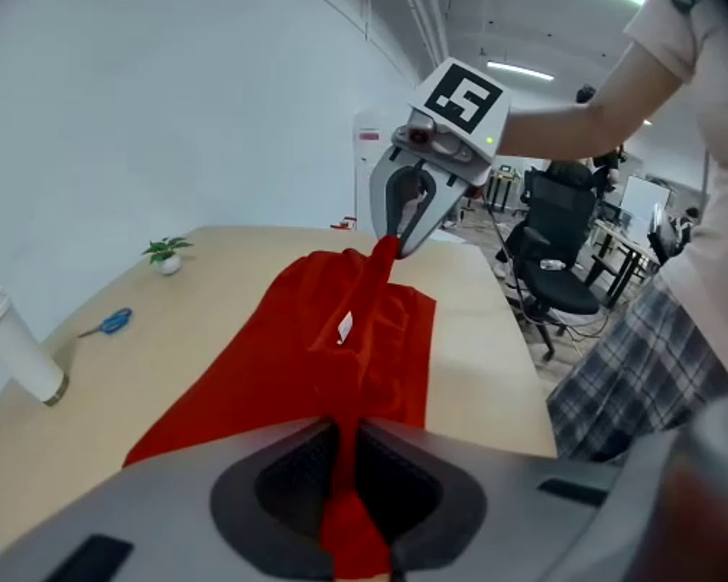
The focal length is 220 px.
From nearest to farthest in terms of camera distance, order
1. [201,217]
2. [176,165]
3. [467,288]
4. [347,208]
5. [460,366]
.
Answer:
[460,366] → [467,288] → [176,165] → [201,217] → [347,208]

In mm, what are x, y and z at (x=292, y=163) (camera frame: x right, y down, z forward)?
(-400, -755, 1153)

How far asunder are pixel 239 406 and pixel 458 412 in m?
0.24

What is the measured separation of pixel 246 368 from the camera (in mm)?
229

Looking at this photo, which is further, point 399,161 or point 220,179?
point 220,179

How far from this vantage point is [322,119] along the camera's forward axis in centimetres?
129.2

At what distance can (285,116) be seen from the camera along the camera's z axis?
98.7 cm

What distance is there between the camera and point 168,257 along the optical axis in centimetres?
40.4

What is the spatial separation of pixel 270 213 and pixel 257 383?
1.10 metres

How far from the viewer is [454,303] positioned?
1.224ft

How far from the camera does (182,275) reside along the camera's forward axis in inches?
16.57

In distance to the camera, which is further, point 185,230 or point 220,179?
point 220,179

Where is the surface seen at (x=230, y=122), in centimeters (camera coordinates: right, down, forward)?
(-54.0, -73.9, 70.9)

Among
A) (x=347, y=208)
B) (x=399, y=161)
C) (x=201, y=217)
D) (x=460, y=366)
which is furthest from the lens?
(x=347, y=208)

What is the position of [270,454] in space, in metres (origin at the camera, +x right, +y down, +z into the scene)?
(-0.031, 0.057, 0.059)

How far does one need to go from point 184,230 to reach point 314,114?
111.7 cm

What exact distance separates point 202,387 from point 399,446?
0.25 meters

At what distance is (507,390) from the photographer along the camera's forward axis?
0.23 meters

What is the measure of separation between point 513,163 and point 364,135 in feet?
13.59

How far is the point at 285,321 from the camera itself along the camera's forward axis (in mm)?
295

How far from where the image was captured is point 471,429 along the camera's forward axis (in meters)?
0.19

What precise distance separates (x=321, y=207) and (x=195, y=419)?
158.6cm

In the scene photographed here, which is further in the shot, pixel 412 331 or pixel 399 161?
pixel 412 331
